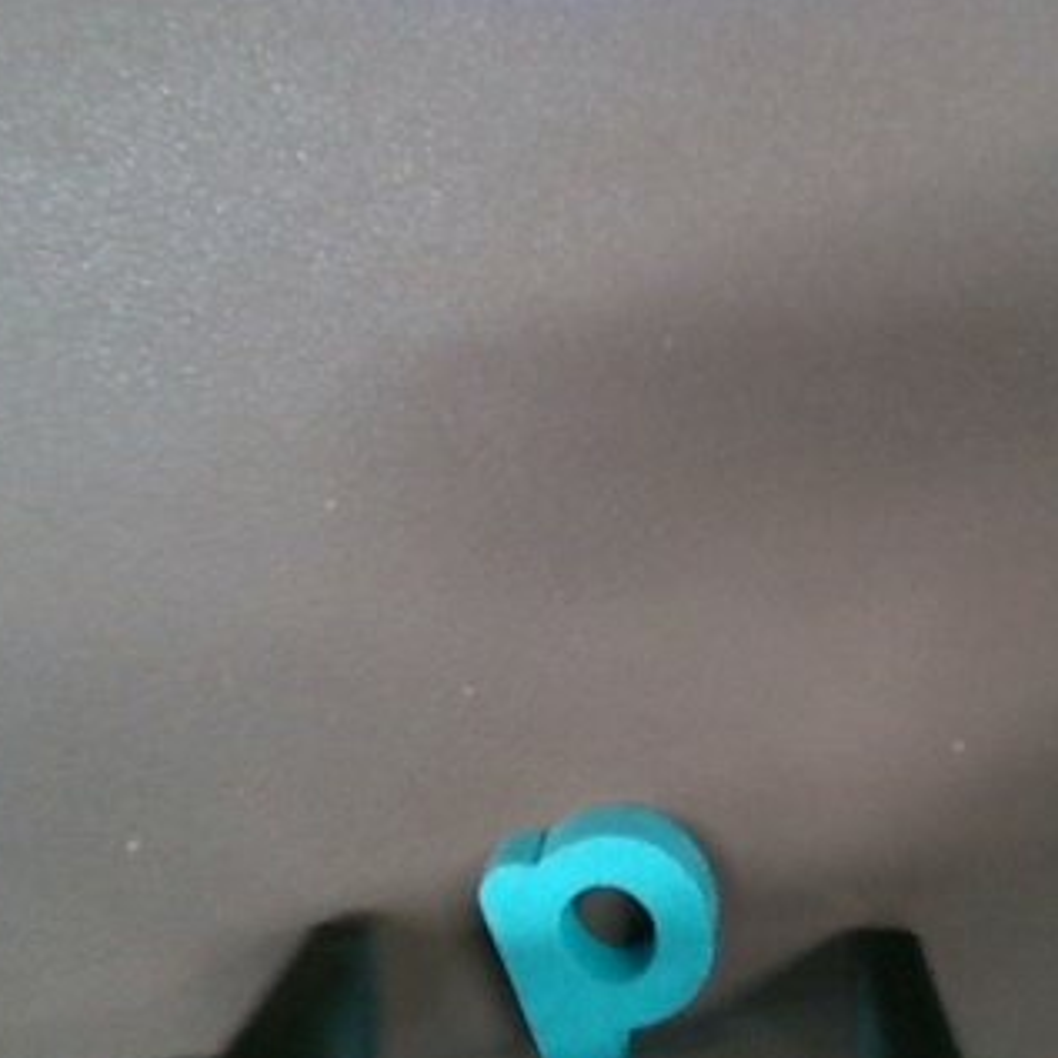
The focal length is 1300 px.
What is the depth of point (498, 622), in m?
0.146
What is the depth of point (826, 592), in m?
0.145
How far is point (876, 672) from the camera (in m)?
0.146
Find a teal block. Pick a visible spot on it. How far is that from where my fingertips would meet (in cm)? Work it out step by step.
Where the fingertips would meet: at (621, 996), depth ≈ 16.4 cm
Teal block: at (589, 989), depth ≈ 14.6 cm
Ahead = object depth − fingertip depth = 14.6 − 16.4 = -1.8 cm
Right of the fingertips ≈ -0.2 cm
Down from the fingertips ≈ -0.7 cm
Distance = √(ahead² + right² + down²) = √((-1.8)² + (-0.2)² + (-0.7)²) = 1.9 cm
